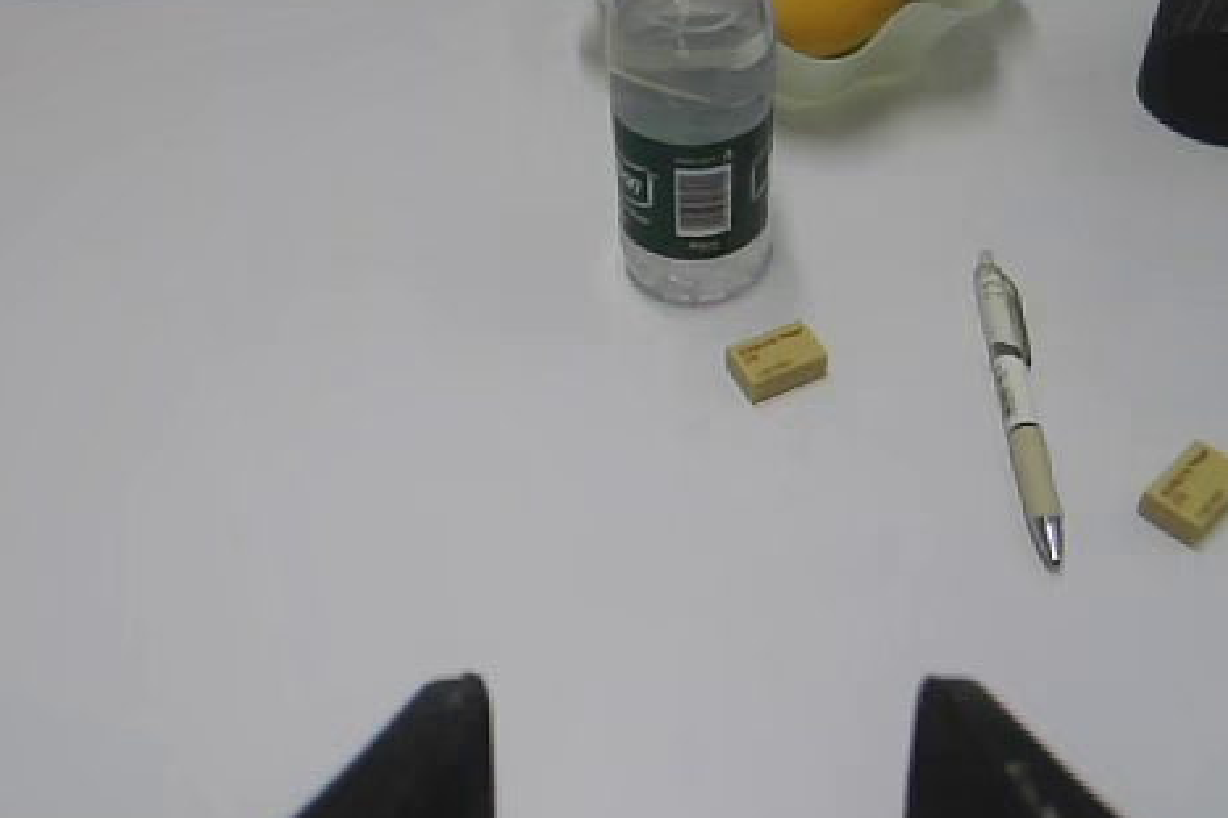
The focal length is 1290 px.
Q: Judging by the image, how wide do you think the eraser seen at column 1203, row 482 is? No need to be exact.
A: The eraser seen at column 1203, row 482: about 22mm.
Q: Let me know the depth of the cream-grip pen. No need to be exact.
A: Somewhere near 486mm.
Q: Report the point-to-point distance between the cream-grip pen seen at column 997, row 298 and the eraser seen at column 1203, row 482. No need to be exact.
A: Roughly 104mm in a straight line.
